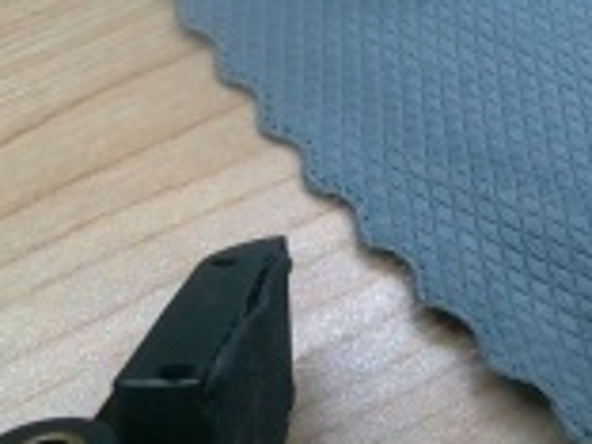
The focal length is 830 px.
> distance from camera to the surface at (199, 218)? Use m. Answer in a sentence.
The surface at (199, 218) has a depth from the camera of 0.127 m.
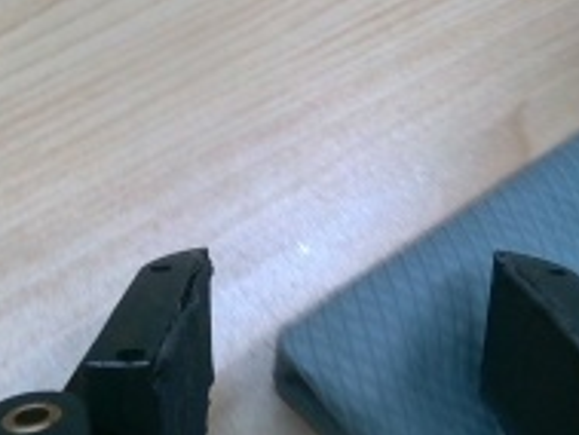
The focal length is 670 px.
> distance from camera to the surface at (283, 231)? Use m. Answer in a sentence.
The surface at (283, 231) has a depth from the camera of 0.133 m.
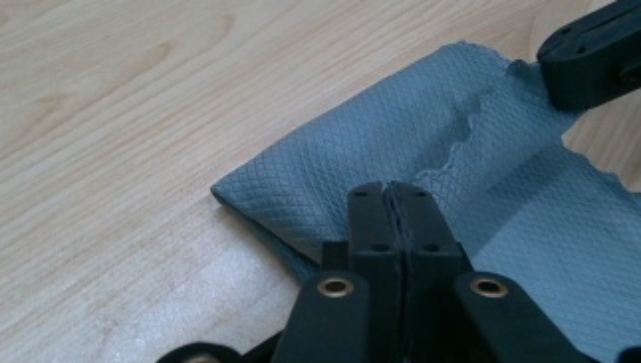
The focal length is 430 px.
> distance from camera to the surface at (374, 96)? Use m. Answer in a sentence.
The surface at (374, 96) has a depth from the camera of 0.150 m.
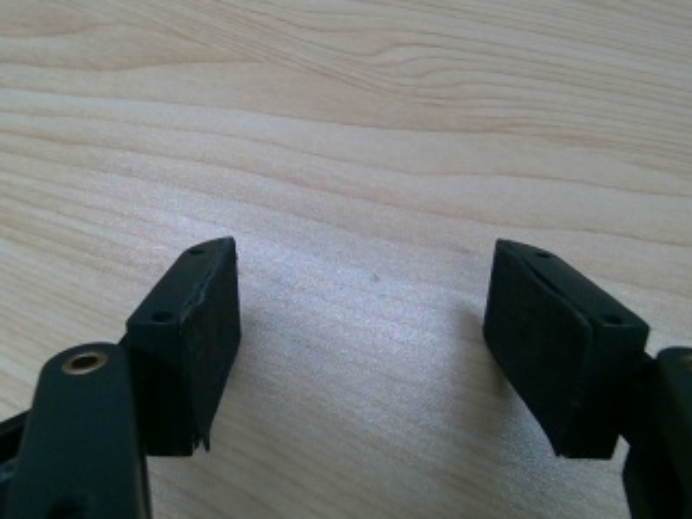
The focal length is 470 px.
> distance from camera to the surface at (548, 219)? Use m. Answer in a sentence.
The surface at (548, 219) has a depth from the camera of 0.124 m.
